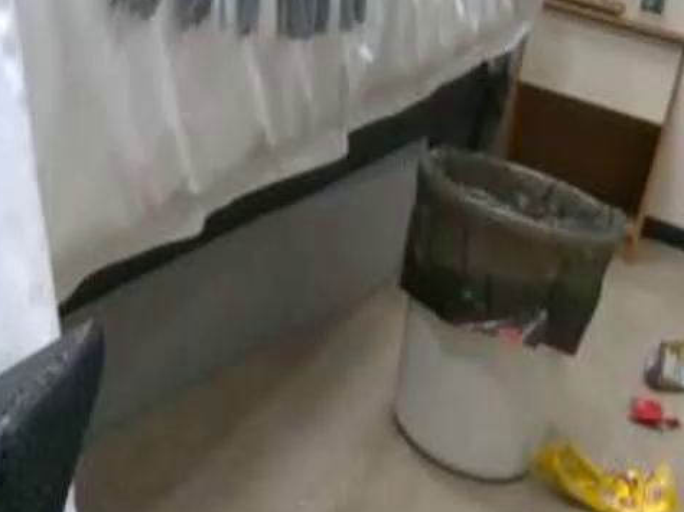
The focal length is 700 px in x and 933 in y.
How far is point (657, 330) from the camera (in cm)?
142.0
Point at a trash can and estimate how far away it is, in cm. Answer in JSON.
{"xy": [510, 247], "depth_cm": 75.2}
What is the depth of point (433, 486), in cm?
82.4
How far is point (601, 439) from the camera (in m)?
1.012
